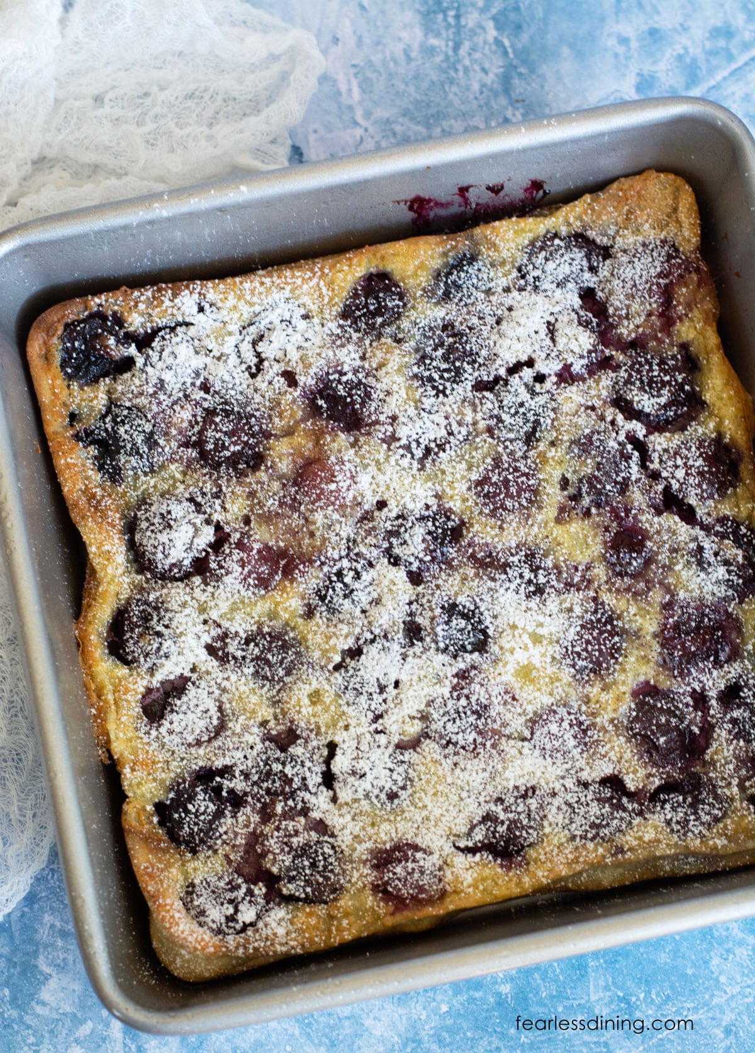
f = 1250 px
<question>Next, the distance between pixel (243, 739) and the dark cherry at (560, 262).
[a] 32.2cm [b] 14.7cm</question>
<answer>b</answer>
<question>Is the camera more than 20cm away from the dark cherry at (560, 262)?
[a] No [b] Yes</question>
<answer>b</answer>
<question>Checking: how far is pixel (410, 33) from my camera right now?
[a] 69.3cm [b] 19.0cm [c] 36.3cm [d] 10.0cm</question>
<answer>c</answer>
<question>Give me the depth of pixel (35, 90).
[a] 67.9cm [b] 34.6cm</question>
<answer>b</answer>
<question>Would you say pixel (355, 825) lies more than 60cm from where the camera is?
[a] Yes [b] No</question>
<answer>b</answer>
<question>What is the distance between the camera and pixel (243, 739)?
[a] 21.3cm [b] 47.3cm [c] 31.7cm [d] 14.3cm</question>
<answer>c</answer>
